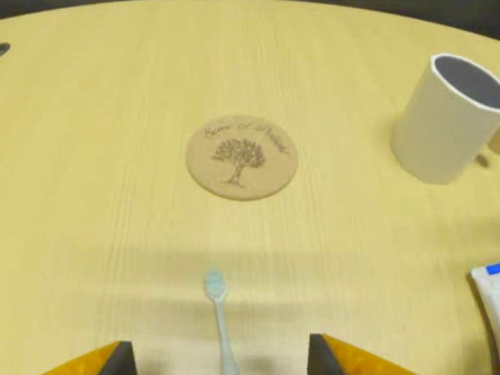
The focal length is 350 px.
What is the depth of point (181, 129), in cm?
30.5
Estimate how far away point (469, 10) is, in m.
0.45
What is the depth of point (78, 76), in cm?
35.3
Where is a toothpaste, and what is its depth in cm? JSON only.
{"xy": [497, 277], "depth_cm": 20.0}
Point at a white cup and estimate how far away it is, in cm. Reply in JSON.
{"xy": [462, 103], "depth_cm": 20.7}
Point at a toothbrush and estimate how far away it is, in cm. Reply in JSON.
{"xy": [218, 293], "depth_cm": 21.7}
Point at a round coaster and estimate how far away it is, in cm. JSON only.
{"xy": [244, 153], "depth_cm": 28.7}
